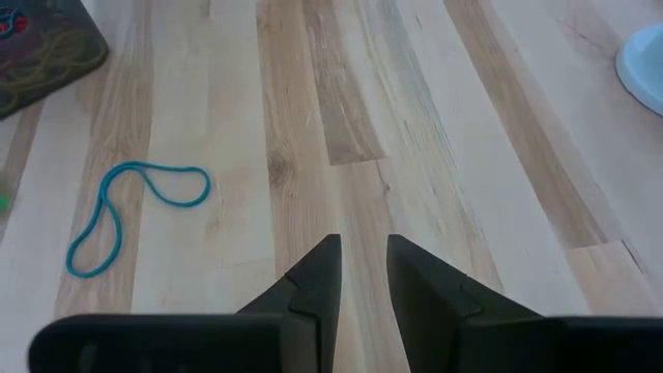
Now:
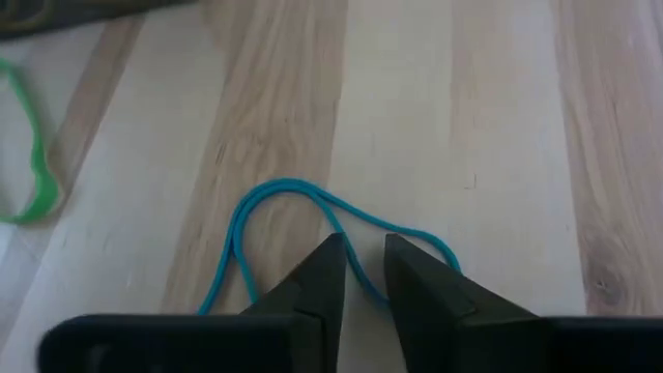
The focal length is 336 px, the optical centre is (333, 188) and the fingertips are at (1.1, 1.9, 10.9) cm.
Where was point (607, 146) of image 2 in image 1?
[282, 110]
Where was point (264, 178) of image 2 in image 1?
[115, 165]
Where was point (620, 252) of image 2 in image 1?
[285, 152]
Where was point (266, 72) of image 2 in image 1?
[113, 118]
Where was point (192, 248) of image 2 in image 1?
[83, 206]
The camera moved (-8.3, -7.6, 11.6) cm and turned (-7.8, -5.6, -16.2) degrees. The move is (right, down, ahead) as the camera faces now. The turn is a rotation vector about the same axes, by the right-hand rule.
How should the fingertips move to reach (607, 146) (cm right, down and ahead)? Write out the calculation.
Same point in image 1: (282, 110)
Lens distortion: small
With the camera's turn undone = (282, 110) rotated by (7.8, 5.6, 16.2) degrees = (344, 54)
Parallax in x = 344 - 607 = -263 px
Pixels from centre = 344 - 333 = 11 px
Depth = (focal length × move right - pixels from centre × move ahead) / parallax = (336 × (-8.3) - 11 × 11.6) / (-263) = (-2788.8 - 127.6) / (-263) = -2916.4 / (-263) = 11.1 cm
Right of the camera = (x - centre x) × depth / focal length = (607 - 333) × 11.1 / 336 = 9.1 cm
Down from the camera = (y - centre y) × depth / focal length = (146 - 188) × 11.1 / 336 = -1.4 cm
Offset = (right, down, depth) - fingertips = (9.1, -1.4, 11.1) - (1.1, 1.9, 10.9) = (8.0, -3.3, 0.2) cm
Is that point where the fingertips would close? no
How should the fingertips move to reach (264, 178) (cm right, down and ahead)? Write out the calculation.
Same point in image 1: (115, 165)
Lens distortion: small
With the camera's turn undone = (115, 165) rotated by (7.8, 5.6, 16.2) degrees = (174, 67)
Parallax in y = 67 - 178 = -111 px
Pixels from centre = 67 - 188 = -121 px
Depth = (focal length × move down - pixels from centre × move ahead) / parallax = (336 × (-7.6) - (-121) × 11.6) / (-111) = (-2553.6 - (-1403.6)) / (-111) = -1150 / (-111) = 10.4 cm
Right of the camera = (x - centre x) × depth / focal length = (264 - 333) × 10.4 / 336 = -2.1 cm
Down from the camera = (y - centre y) × depth / focal length = (178 - 188) × 10.4 / 336 = -0.3 cm
Offset = (right, down, depth) - fingertips = (-2.1, -0.3, 10.4) - (1.1, 1.9, 10.9) = (-3.2, -2.2, -0.5) cm
Is that point where the fingertips would close? no
